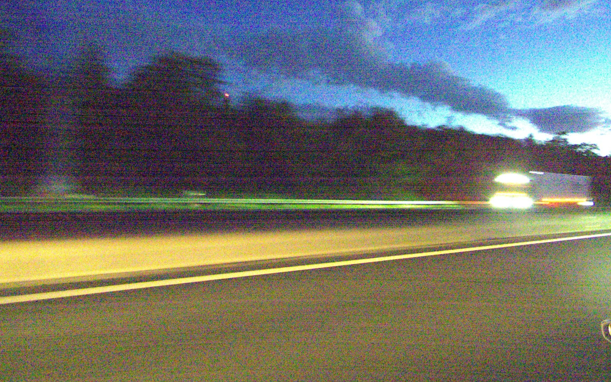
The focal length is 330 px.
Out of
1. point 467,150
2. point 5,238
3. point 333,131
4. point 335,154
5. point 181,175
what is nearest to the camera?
point 5,238

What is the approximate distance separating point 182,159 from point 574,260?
27.9 m

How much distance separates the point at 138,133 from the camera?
92.7 feet

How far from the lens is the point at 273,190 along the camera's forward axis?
32.7 m

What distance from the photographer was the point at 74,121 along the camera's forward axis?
23875 mm

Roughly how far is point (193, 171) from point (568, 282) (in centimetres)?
2749

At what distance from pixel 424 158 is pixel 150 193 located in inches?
1262

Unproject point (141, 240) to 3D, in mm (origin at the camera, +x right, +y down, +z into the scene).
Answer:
(-3131, 909, 6195)

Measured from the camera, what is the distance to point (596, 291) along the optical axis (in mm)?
5299

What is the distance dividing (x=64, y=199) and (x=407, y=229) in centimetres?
2093

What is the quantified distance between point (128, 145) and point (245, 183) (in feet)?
34.5

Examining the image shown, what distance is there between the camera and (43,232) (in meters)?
5.42

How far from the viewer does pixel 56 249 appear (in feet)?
18.0

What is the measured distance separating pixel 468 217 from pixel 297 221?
681 cm

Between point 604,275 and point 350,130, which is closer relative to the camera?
point 604,275

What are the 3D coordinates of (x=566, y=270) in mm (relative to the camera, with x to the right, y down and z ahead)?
(5388, 1576, 6747)

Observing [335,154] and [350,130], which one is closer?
[335,154]

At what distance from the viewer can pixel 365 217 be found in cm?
909

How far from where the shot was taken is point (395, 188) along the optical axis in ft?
139

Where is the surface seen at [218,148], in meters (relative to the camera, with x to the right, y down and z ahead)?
(-7.80, -3.67, 29.47)

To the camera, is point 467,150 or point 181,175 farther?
point 467,150

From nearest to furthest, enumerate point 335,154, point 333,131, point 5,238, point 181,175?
point 5,238 → point 181,175 → point 335,154 → point 333,131

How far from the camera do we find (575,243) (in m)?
10.7
